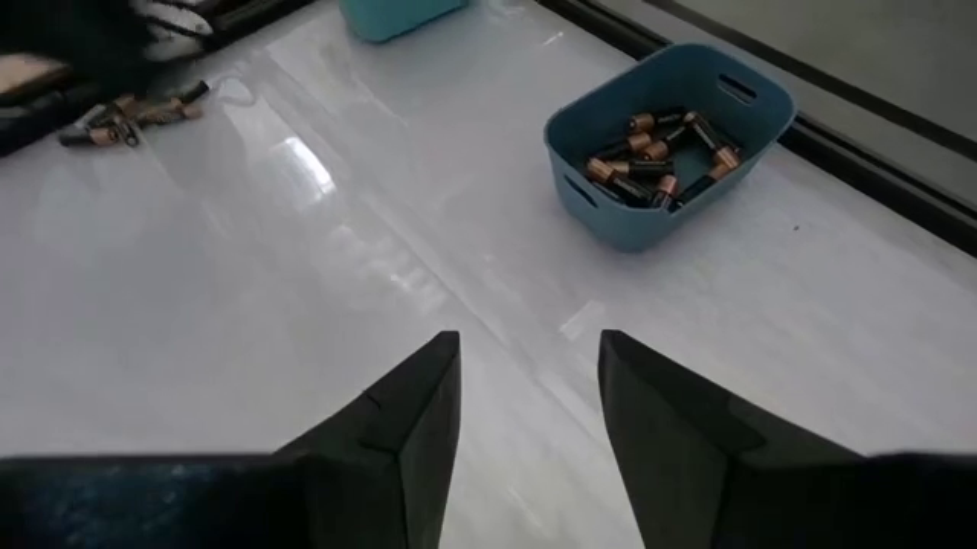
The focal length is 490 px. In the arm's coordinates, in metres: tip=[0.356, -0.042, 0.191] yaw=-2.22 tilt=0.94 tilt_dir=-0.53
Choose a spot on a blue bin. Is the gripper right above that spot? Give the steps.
Blue bin: pixel (690, 77)
Where the gripper would land: (558, 495)
Error right in the image ≈ 0.120 m
Error up in the image ≈ 0.282 m
Image right, in the arm's axes = (cos(yaw), sin(yaw)) = (cos(-2.22), sin(-2.22)) = (-0.605, -0.797)
Image up, in the arm's axes = (-sin(yaw), cos(yaw)) = (0.797, -0.605)
Move = error right * image right + error up * image up = 0.120 * (-0.605, -0.797) + 0.282 * (0.797, -0.605) = (0.152, -0.266) m
New position = tip + move = (0.356, -0.042) + (0.152, -0.266) = (0.508, -0.308) m
Length of the move = sqrt(0.152^2 + (-0.266)^2) = 0.306 m
Lined up (within 0.02 m)? 0.306 >= 0.02, so no
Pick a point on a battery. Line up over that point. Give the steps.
Battery: pixel (629, 191)
Where the gripper would land: (558, 495)
Error right in the image ≈ 0.064 m
Error up in the image ≈ 0.195 m
Image right, in the arm's axes = (cos(yaw), sin(yaw)) = (cos(-2.22), sin(-2.22)) = (-0.605, -0.797)
Image up, in the arm's axes = (-sin(yaw), cos(yaw)) = (0.797, -0.605)
Move = error right * image right + error up * image up = 0.064 * (-0.605, -0.797) + 0.195 * (0.797, -0.605) = (0.117, -0.169) m
New position = tip + move = (0.356, -0.042) + (0.117, -0.169) = (0.473, -0.211) m
Length of the move = sqrt(0.117^2 + (-0.169)^2) = 0.206 m
Lined up before moving (within 0.02 m)? 0.206 >= 0.02, so no
